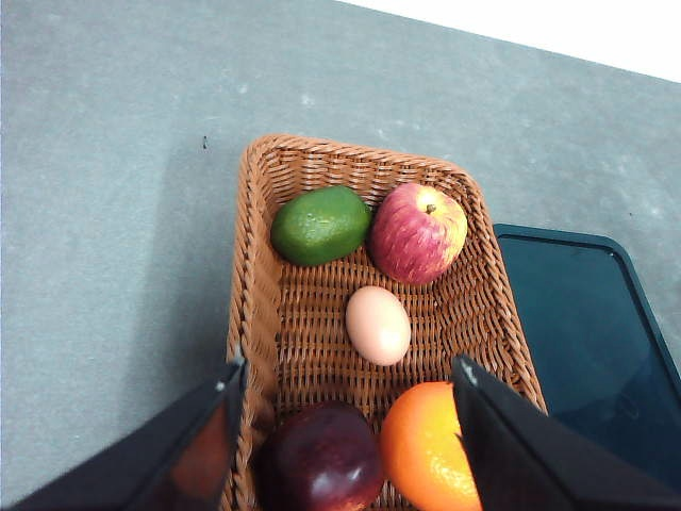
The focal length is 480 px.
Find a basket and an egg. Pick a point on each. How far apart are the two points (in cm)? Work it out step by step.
Basket: at (287, 322), depth ~ 34.8 cm
Egg: at (377, 319), depth ~ 32.8 cm
Difference across the image ~ 6.4 cm
Depth difference = 34.8 - 32.8 = 2.0 cm
Total distance = sqrt(difference across the image**2 + depth difference**2) = sqrt(6.4**2 + 2.0**2) = 6.7 cm
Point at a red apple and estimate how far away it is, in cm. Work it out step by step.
Position in the image: (419, 229)
Edge pixels: (392, 276), (441, 191)
Size in pixels = sqrt((441 - 392)**2 + (276 - 191)**2) = 98 px
Real size ~ 7.6 cm
Depth = focal length * real size / size in pixels = 480 * 7.6 / 98 = 37.2 cm
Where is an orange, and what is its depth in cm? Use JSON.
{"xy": [427, 467], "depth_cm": 26.6}
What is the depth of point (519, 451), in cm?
8.6
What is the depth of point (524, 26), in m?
0.68
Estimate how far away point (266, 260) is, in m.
0.34
